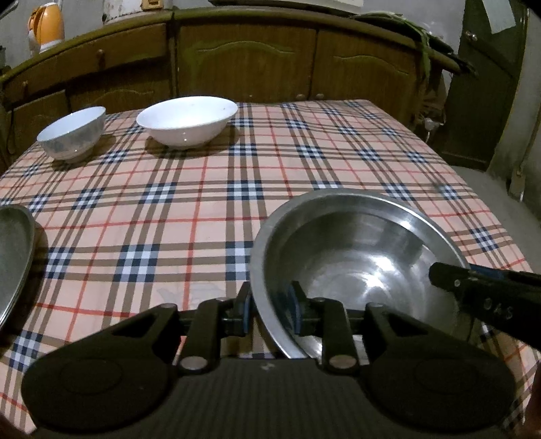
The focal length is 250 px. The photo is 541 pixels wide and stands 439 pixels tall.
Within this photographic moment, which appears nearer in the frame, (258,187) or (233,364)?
(233,364)

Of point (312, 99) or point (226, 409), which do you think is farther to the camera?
point (312, 99)

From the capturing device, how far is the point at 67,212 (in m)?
0.236

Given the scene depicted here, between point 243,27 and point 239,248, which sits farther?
point 243,27

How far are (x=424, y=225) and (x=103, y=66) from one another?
818 mm

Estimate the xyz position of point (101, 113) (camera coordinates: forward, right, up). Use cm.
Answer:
(29.4, -25.9, 18.0)

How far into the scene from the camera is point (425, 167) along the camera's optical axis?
1.195 ft

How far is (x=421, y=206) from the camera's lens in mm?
288

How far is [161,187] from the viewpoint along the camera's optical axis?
0.277 metres

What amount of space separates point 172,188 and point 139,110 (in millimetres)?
363

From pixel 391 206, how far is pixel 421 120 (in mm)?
769

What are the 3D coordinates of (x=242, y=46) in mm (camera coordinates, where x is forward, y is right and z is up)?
(537, -74, 490)

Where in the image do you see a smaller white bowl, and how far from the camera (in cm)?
(73,132), 25.6 cm

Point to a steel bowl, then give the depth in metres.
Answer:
[355,250], 0.208 metres

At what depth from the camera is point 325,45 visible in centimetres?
54.4

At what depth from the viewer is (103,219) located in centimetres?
23.3

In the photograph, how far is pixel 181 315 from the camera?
0.322 ft

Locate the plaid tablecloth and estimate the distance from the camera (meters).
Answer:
[203, 209], 0.251 meters

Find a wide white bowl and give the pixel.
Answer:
(187, 120)

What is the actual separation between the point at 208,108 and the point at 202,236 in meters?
0.261

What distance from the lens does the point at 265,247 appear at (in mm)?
155
